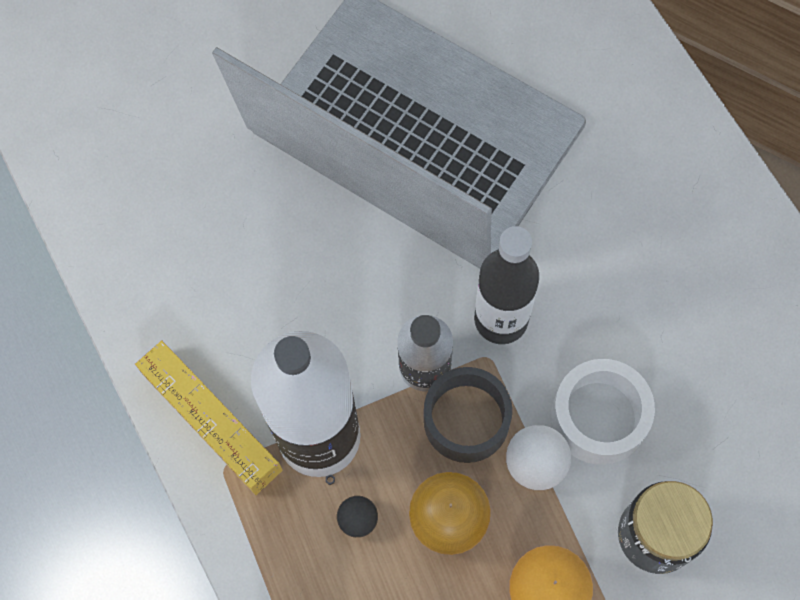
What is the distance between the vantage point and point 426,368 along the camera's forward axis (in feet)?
4.304

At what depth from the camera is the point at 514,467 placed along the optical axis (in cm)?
132.0

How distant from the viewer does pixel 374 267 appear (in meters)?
1.445

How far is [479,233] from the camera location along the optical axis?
131.3 centimetres

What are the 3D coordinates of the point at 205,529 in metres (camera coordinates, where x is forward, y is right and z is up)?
(1.354, -0.203, -0.239)

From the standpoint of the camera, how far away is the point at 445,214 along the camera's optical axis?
1.324m

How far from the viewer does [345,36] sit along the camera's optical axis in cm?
152.6

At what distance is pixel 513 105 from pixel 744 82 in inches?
32.53

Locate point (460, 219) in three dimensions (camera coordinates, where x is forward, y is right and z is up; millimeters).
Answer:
(1308, 61, 81)

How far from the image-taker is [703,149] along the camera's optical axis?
1485 mm

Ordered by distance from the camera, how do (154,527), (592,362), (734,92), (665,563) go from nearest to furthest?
(665,563) → (592,362) → (154,527) → (734,92)

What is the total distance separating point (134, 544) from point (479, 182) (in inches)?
33.72

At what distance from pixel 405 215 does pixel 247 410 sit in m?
0.273

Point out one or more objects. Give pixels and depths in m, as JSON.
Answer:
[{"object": "bottle", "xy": [507, 288], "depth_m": 1.265}, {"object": "laptop", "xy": [416, 119], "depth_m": 1.490}]

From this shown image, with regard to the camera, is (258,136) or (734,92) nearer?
(258,136)

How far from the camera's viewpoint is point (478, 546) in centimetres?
134.3

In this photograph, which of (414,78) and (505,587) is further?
(414,78)

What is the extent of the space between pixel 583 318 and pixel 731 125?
29.5cm
